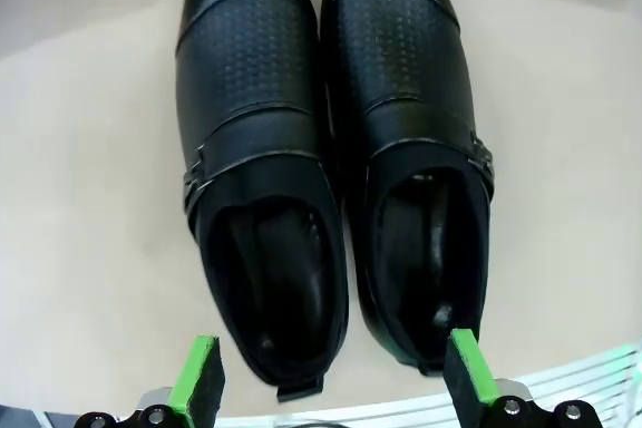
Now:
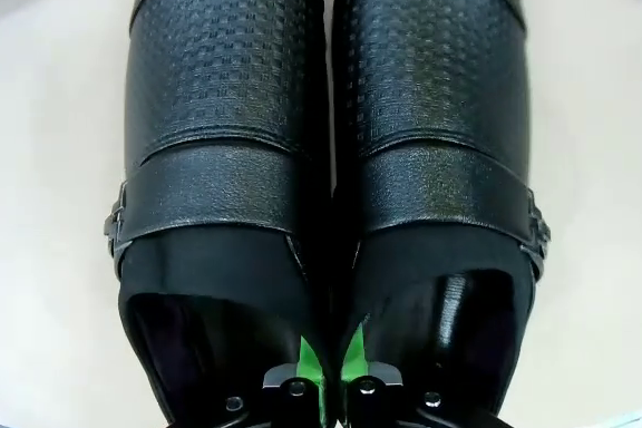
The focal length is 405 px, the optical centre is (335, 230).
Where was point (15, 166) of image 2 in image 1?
[65, 156]
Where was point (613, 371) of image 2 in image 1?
[581, 310]
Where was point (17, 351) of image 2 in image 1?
[56, 326]
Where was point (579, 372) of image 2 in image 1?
[548, 310]
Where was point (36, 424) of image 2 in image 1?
[68, 401]
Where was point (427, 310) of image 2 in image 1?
[404, 218]
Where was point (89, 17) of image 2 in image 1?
[133, 34]
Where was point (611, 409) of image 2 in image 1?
[586, 348]
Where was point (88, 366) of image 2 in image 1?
[125, 330]
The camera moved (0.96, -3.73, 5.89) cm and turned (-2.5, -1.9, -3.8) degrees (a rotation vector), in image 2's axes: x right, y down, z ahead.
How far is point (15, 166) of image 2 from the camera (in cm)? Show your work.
Match in image 1: (65, 156)
Lens distortion: too large to triangulate
Depth by eye ≈ 17.9 cm
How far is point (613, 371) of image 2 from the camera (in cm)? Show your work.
Match in image 1: (581, 310)
Lens distortion: too large to triangulate
Depth by eye ≈ 25.0 cm
